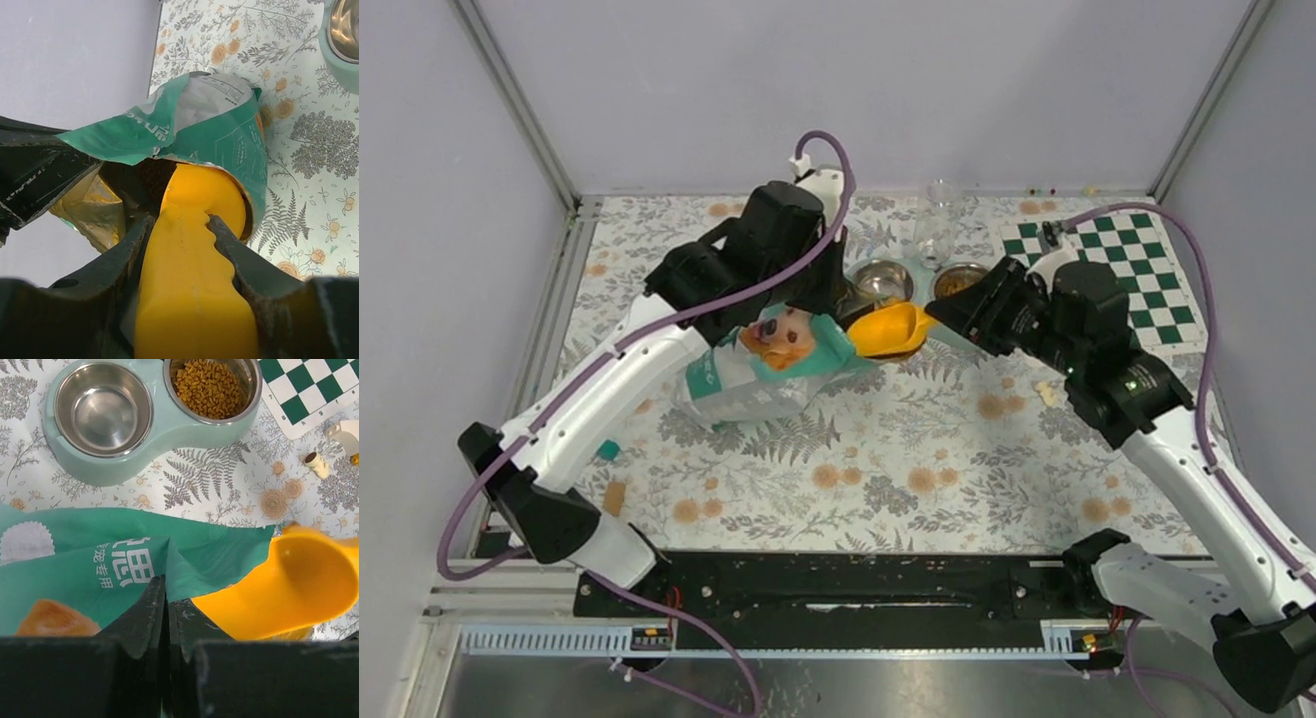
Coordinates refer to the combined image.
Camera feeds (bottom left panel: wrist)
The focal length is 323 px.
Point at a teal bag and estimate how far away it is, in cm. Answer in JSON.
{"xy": [77, 561], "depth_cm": 17.0}
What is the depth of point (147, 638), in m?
0.078
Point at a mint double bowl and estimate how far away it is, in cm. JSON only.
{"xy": [152, 445], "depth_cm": 40.7}
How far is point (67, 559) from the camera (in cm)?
17.3
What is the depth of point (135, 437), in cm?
41.3
